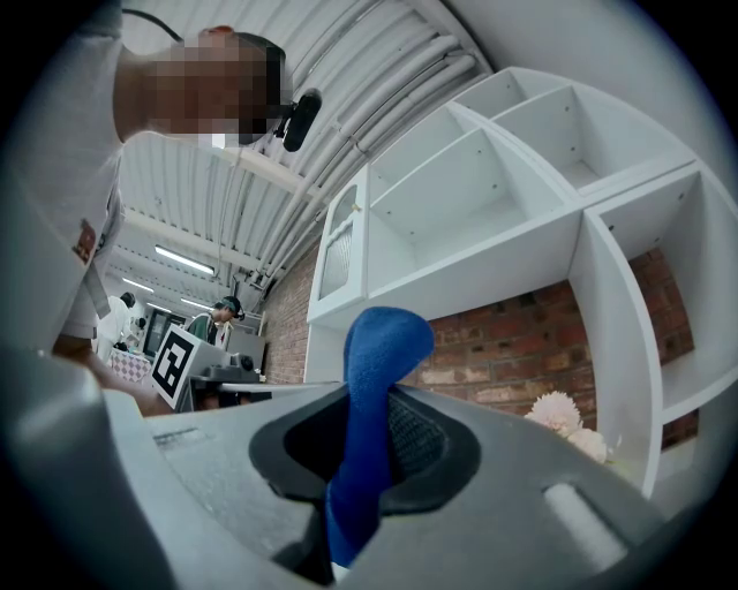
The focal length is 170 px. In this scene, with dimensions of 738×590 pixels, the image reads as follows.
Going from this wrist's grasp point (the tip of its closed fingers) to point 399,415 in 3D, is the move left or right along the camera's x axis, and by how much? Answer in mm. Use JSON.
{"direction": "right", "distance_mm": 22}

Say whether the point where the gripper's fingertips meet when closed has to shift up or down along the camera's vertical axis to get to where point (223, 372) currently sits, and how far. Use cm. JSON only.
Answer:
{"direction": "down", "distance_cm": 2.3}

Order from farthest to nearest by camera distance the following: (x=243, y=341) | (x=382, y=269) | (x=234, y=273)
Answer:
(x=234, y=273), (x=243, y=341), (x=382, y=269)

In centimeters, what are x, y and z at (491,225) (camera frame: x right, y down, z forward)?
(37.1, -21.1, 45.0)

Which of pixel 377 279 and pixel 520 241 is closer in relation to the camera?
pixel 520 241

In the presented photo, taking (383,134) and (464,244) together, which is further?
(383,134)

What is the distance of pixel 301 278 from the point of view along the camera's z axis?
1925mm

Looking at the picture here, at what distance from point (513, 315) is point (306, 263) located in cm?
199.5

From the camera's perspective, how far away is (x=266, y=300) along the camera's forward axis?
10.760 ft

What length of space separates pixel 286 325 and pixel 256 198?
1625 mm

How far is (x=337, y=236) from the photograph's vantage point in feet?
2.077

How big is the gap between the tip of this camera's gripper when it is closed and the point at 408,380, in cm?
56.4

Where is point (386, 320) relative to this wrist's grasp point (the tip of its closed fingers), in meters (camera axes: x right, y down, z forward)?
(0.018, -0.035, 0.012)

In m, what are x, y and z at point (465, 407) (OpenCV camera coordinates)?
(0.044, 0.053, 0.067)

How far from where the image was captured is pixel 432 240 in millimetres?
607

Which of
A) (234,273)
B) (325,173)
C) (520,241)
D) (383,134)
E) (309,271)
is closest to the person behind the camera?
(520,241)

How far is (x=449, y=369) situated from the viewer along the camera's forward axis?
495 millimetres

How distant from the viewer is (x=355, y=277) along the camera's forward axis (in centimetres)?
42.7

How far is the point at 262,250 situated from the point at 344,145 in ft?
7.585

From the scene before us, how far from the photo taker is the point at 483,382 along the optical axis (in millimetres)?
407

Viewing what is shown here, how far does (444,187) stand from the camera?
448mm

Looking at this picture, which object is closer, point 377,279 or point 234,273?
point 377,279

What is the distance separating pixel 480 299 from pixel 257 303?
438.8 cm

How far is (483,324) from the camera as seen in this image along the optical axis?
461 millimetres

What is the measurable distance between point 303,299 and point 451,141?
64.24 inches

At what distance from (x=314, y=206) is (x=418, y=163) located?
3.993ft

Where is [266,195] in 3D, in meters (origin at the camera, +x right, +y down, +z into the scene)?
(-1.257, -1.200, 1.762)
